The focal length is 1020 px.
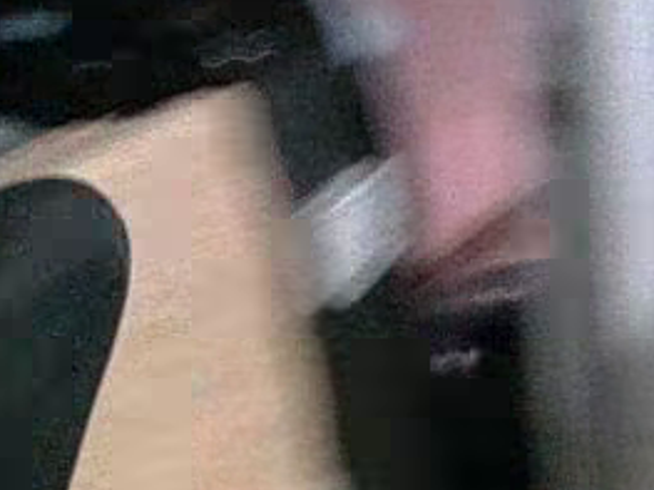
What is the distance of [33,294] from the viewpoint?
0.082m

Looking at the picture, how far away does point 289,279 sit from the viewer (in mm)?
402

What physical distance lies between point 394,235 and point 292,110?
0.285 feet

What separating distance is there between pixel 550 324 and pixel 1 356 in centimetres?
47.6

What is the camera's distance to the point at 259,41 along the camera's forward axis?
1.358 ft

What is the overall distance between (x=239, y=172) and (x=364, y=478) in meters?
0.165

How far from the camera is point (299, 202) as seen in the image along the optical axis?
0.402 meters

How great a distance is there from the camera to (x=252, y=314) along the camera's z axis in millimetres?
386

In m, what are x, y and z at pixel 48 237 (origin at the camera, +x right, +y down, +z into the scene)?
(-0.024, -0.001, 0.088)

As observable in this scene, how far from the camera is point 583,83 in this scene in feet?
1.495

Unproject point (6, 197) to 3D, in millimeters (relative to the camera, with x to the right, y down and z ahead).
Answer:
(-29, -4, 92)

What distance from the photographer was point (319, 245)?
41.4 centimetres

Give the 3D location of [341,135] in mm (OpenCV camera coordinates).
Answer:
(6, -46, 422)

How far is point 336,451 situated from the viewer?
17.38 inches

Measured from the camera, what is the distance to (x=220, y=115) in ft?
1.224
